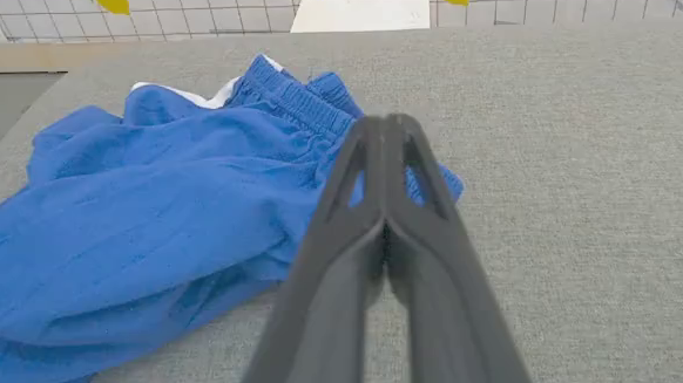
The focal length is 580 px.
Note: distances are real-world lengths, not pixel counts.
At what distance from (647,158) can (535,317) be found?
122 millimetres

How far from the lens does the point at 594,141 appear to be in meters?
0.323

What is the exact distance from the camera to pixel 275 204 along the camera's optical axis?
9.62 inches

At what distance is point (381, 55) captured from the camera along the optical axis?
1.381 ft

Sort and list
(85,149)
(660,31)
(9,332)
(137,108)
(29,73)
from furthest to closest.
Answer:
1. (29,73)
2. (660,31)
3. (137,108)
4. (85,149)
5. (9,332)

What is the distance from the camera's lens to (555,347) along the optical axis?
0.244 m

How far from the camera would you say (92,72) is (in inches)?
19.07

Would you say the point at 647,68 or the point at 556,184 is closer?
the point at 556,184

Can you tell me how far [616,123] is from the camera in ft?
1.091

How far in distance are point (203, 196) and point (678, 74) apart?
31.0 centimetres

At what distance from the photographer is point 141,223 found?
0.800 ft

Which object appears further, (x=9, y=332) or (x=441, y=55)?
(x=441, y=55)

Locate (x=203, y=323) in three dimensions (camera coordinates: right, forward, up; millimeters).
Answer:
(-60, 267, -56)

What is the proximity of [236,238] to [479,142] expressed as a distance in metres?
0.160

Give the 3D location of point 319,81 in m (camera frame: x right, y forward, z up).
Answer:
(-0.013, 0.319, 0.062)

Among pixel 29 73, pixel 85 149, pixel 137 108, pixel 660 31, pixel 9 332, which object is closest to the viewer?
pixel 9 332

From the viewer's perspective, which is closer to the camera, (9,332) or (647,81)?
(9,332)

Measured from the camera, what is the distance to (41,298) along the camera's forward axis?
0.748 feet

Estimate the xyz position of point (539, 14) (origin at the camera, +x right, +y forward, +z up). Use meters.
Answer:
(0.325, 0.912, 0.291)

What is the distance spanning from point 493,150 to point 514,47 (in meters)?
0.124

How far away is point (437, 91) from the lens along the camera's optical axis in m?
0.377

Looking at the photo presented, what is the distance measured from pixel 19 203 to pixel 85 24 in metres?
0.907

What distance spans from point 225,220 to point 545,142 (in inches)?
7.41
